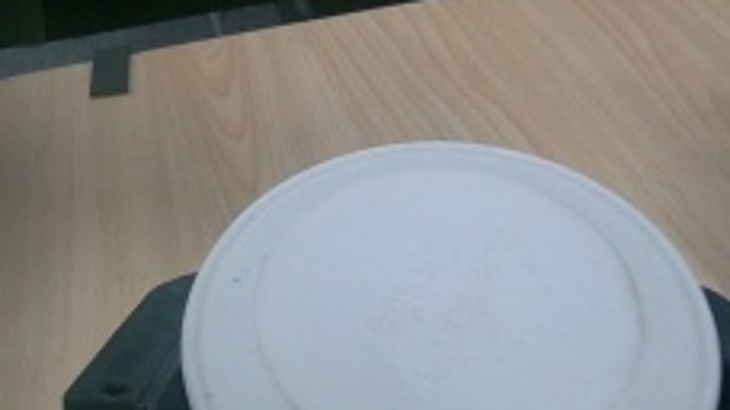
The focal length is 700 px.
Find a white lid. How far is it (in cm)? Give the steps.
Pixel: (453, 344)
Endpoints: (184, 358), (715, 358)
Apparent span = 715 - 184 = 531 px
Real span ≈ 5.6 cm
Distance from the camera = focal length * real span / apparent span = 700 * 5.6 / 531 = 7.4 cm
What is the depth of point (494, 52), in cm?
38.2
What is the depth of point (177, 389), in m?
0.08
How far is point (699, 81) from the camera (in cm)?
35.1
